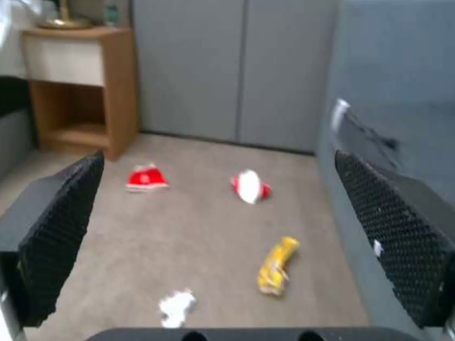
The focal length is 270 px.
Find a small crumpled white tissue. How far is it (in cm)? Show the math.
Location: (177, 306)
Edges: (160, 312), (192, 307)
Size in the image = √((192 - 160)² + (312 - 307)²) = 32 px
Actual size ≈ 7.8 cm
Distance from the camera = focal length × actual size / size in the image = 270 × 7.8 / 32 = 65.8 cm
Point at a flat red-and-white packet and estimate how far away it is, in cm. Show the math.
Location: (147, 179)
Edges: (127, 180), (163, 174)
Size in the image = √((163 - 127)² + (180 - 174)²) = 36 px
Actual size ≈ 14.6 cm
Distance from the camera = focal length × actual size / size in the image = 270 × 14.6 / 36 = 109.5 cm
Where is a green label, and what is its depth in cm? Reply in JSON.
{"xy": [110, 7], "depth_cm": 120.4}
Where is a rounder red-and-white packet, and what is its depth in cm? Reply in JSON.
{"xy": [250, 186], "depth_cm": 103.7}
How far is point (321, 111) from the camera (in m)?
1.15
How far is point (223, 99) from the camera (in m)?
1.36
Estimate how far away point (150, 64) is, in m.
1.38
